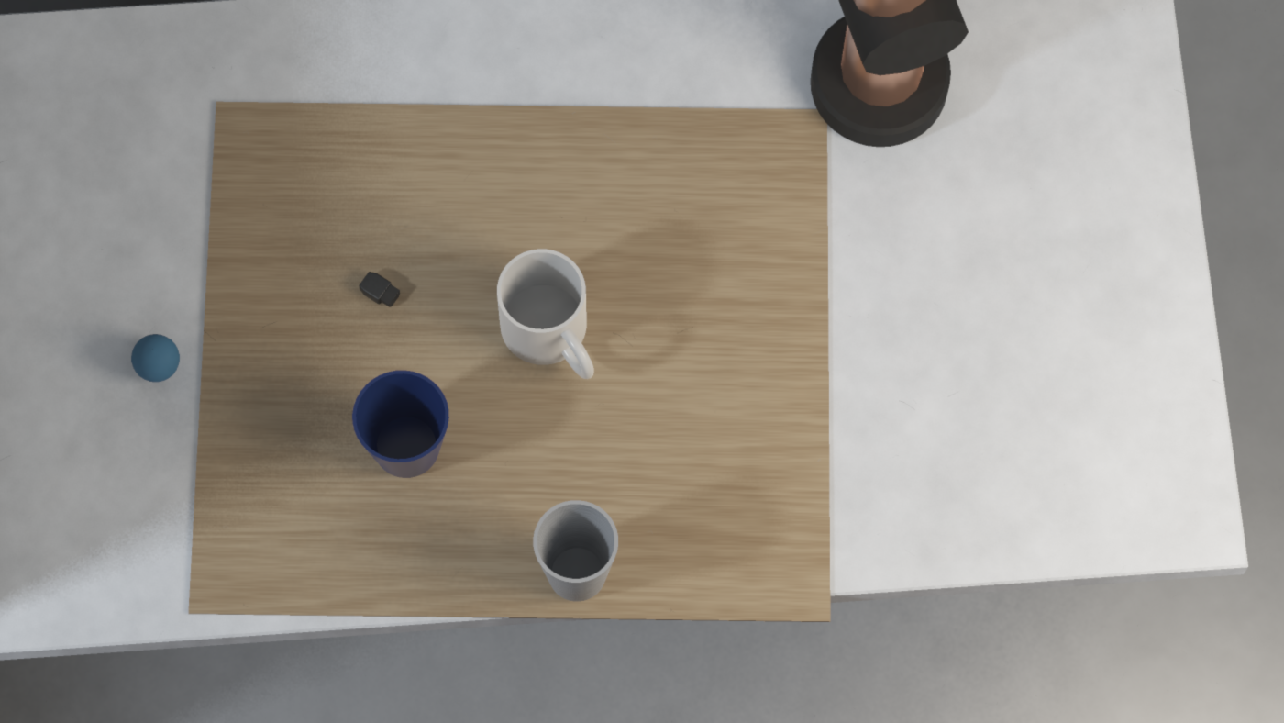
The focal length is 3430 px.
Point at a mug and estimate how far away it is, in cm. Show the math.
Pixel: (544, 310)
Edge pixels: (537, 250), (548, 363)
Apparent size = sqrt((548 - 537)^2 + (363 - 250)^2) = 114 px
Real size ≈ 9.6 cm
Distance = focal length * real size / apparent size = 3430 * 9.6 / 114 = 288.8 cm
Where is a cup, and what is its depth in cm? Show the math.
Pixel: (576, 548)
Edge pixels: (557, 505), (600, 589)
Apparent size = sqrt((600 - 557)^2 + (589 - 505)^2) = 94 px
Real size ≈ 7.5 cm
Distance = focal length * real size / apparent size = 3430 * 7.5 / 94 = 273.7 cm
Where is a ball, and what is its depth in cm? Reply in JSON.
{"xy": [155, 358], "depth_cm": 282.0}
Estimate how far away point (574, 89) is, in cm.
293.9
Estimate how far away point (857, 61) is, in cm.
283.6
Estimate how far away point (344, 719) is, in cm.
337.9
